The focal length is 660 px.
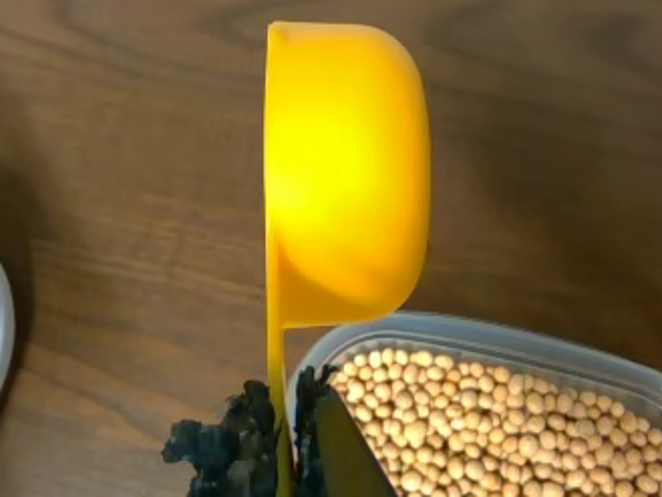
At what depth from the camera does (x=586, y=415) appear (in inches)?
10.35

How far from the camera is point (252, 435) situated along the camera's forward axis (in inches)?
3.43

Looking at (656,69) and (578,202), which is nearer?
(578,202)

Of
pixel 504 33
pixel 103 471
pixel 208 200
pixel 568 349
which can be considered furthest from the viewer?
pixel 504 33

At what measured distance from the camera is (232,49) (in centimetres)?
38.2

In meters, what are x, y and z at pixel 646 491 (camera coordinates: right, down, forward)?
(0.115, 0.089, 0.256)

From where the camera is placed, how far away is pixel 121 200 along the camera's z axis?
354 mm

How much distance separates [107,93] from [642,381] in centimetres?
30.9

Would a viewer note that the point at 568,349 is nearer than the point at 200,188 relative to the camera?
Yes

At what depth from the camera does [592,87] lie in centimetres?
37.1

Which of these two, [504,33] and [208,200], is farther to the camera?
[504,33]

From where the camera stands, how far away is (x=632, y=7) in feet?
1.27

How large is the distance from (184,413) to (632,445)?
0.19 metres

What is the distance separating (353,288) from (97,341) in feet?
0.83

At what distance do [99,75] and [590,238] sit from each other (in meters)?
0.29

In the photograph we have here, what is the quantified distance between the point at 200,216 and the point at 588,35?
24.4 centimetres

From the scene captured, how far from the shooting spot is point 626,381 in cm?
25.5

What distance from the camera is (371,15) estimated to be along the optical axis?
388 mm

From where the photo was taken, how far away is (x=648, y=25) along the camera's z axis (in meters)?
0.38

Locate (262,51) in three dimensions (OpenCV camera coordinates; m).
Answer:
(-0.041, -0.118, 0.381)

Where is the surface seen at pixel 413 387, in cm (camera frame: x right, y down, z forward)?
(3.2, 5.5, 26.7)

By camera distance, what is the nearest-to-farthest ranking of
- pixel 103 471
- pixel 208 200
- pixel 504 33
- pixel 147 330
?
pixel 103 471, pixel 147 330, pixel 208 200, pixel 504 33

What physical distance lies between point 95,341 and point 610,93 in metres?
0.31
